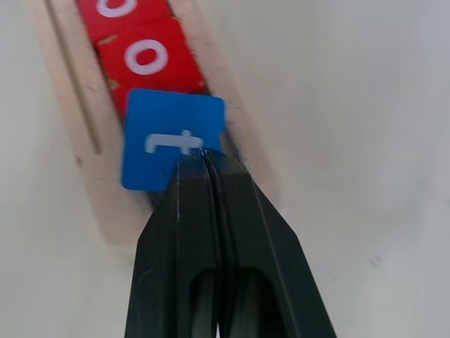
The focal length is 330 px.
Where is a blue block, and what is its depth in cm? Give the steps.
Location: (168, 124)
Endpoints: (125, 138), (220, 148)
Apparent size = √((220 - 125)² + (148 - 138)²) = 96 px
True size ≈ 2.9 cm
Depth = focal length · true size / apparent size = 330 · 2.9 / 96 = 10.0 cm
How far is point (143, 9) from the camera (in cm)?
12.1
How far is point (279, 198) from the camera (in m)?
0.109
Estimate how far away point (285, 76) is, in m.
0.124
